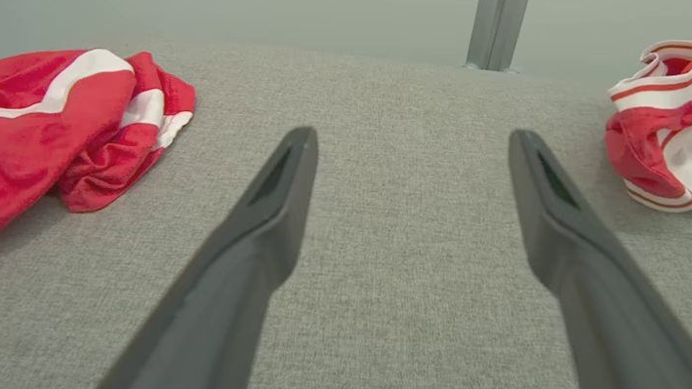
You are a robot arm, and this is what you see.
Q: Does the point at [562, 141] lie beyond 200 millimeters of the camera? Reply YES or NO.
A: YES.
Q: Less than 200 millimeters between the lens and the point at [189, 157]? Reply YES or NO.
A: NO.
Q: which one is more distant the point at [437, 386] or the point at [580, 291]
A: The point at [437, 386] is further away.
